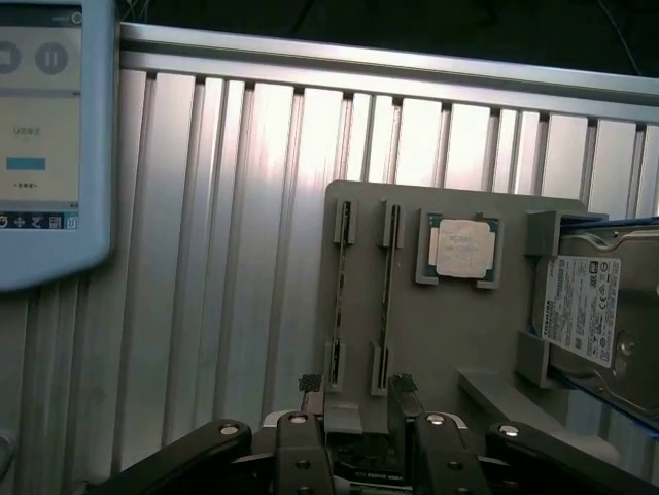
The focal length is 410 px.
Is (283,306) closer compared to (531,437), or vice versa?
(531,437)

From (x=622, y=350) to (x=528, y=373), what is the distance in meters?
0.09

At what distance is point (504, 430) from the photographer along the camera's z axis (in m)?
0.10

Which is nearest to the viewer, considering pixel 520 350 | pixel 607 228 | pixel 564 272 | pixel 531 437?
pixel 531 437

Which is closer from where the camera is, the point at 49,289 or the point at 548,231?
the point at 548,231

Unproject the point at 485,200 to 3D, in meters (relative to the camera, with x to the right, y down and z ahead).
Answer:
(0.124, -0.041, 0.320)

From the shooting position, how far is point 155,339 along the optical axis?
1.064 feet

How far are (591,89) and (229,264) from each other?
0.33 meters

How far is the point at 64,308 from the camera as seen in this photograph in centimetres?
32.5

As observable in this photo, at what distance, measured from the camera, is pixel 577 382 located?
257 millimetres

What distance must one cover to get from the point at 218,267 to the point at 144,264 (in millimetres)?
60

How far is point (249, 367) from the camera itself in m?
0.33

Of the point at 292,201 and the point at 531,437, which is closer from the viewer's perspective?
the point at 531,437

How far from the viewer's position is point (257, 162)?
0.33m

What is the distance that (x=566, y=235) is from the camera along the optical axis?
0.912ft

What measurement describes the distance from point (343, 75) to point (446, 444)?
0.977ft

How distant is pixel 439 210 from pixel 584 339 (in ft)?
0.43

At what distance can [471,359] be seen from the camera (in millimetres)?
320

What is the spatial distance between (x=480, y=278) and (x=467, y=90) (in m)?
0.15

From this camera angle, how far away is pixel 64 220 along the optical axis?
292 mm

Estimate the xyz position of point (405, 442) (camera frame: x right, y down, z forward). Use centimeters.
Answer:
(2.1, 5.2, 11.0)

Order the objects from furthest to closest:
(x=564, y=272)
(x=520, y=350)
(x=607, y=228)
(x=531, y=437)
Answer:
(x=520, y=350) > (x=564, y=272) > (x=607, y=228) > (x=531, y=437)

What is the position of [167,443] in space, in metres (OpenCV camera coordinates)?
(-0.130, 0.155, 0.325)
